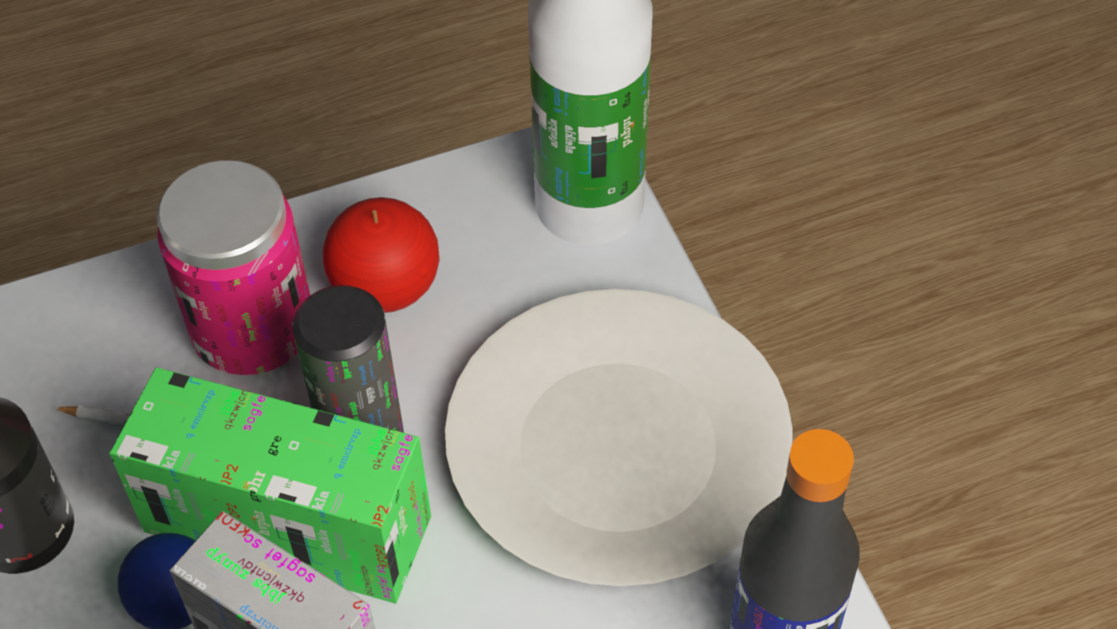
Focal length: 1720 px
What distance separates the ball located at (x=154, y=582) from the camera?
97.1 centimetres, roughly.
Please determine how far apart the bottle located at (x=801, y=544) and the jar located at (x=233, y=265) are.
That's roughly 38.7 centimetres.
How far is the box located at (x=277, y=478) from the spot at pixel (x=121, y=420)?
My estimate is 17.7 centimetres.
